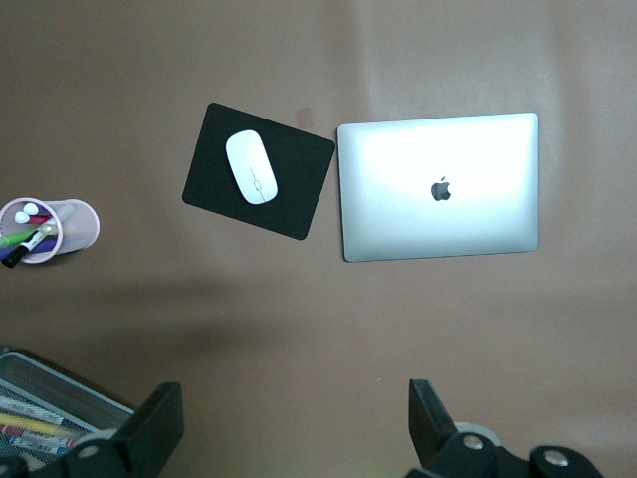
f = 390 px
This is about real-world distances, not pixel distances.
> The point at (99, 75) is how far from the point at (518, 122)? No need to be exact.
approximately 641 mm
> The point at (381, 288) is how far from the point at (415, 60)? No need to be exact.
approximately 350 mm
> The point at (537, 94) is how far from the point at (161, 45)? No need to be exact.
approximately 571 mm
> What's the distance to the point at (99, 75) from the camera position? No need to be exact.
approximately 588 mm
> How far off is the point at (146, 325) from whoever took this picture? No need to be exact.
approximately 634 mm
